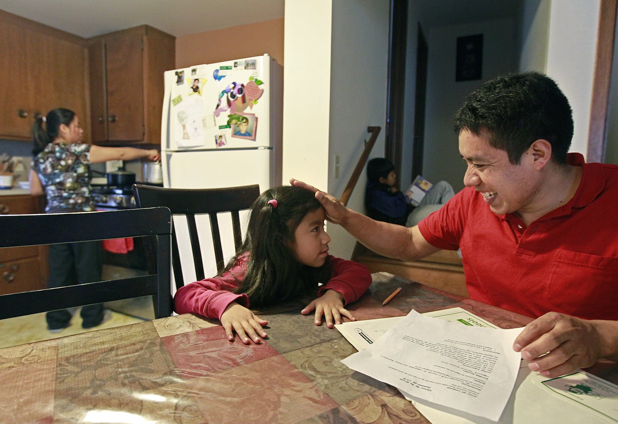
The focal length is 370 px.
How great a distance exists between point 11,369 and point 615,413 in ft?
2.77

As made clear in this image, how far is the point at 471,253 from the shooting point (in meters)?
1.05

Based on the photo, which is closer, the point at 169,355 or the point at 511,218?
the point at 169,355

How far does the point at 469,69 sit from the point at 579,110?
11.7ft

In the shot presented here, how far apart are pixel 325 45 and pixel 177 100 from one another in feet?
3.82

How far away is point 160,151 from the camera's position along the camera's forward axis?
140 inches

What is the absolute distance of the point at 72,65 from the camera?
135 inches

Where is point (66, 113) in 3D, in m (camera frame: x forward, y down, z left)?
(2.44, -0.66, 1.62)

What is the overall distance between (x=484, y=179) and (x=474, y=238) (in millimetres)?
217

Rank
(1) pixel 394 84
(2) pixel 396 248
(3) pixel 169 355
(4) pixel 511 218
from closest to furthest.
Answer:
1. (3) pixel 169 355
2. (4) pixel 511 218
3. (2) pixel 396 248
4. (1) pixel 394 84

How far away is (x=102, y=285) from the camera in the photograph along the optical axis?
78 centimetres

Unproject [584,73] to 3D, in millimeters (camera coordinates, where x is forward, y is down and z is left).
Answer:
(1658, -629, -1250)

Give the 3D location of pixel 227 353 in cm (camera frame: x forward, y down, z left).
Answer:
(63, 24, 14)

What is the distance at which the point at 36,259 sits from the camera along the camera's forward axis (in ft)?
9.59

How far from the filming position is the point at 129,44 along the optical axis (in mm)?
3332

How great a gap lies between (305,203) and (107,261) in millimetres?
2792

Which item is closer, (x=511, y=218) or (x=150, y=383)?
(x=150, y=383)

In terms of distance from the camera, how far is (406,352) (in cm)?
61

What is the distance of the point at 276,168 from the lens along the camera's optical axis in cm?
251

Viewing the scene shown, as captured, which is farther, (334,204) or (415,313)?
(334,204)

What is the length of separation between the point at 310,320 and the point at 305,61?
152 centimetres

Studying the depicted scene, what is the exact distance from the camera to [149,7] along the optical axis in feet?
9.58

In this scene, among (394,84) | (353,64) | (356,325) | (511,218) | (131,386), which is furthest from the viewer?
(394,84)
